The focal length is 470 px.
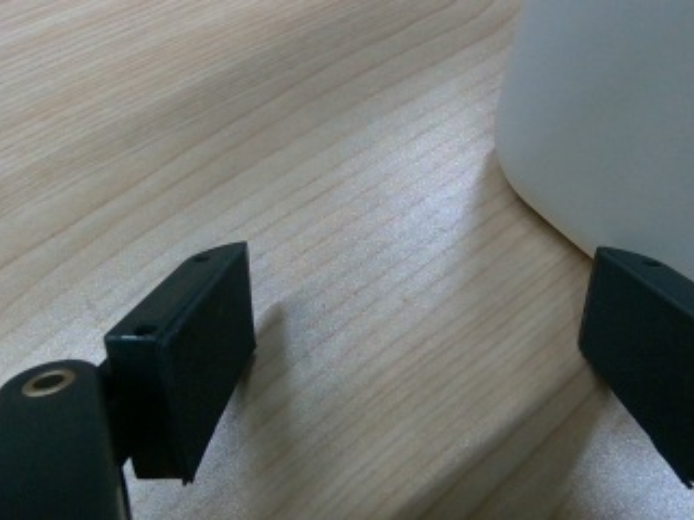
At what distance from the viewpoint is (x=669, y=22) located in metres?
0.06

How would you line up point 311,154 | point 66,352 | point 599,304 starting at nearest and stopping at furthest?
point 599,304 → point 66,352 → point 311,154

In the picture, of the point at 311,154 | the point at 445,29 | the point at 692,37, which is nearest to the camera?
the point at 692,37

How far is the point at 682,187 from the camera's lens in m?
0.07

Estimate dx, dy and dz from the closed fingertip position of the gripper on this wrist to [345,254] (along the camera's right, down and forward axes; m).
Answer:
(-0.017, -0.009, 0.003)

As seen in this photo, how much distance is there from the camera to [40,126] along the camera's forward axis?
140 mm

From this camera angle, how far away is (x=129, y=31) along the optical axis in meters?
0.16

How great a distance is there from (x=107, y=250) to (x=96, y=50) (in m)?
0.07

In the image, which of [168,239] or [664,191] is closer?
[664,191]

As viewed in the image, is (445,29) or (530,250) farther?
(445,29)

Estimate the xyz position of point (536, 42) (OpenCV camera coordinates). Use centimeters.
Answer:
(3.4, -3.9, 8.2)

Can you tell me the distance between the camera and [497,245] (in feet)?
0.37

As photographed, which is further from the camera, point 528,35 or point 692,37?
point 528,35

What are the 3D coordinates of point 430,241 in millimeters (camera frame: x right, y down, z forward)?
(21, -5, 116)

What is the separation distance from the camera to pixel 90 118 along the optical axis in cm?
14.0

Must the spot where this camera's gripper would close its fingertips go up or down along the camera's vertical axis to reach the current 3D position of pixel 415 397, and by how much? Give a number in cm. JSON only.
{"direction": "down", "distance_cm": 2.2}

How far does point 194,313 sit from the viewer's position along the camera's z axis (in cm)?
7.1

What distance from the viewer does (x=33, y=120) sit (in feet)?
0.46

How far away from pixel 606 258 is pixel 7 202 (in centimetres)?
14.4

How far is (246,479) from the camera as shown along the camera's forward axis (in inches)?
3.71

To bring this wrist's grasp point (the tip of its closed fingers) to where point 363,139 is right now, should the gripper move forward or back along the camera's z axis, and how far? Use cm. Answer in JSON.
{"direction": "forward", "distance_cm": 1.9}

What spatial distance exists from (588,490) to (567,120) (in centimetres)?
7.2

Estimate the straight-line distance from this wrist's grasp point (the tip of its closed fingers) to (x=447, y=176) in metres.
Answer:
0.03

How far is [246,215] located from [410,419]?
2.53 inches

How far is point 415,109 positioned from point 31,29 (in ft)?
0.42

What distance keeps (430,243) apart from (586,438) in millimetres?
54

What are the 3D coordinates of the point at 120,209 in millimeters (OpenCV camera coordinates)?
(-58, -13, 125)
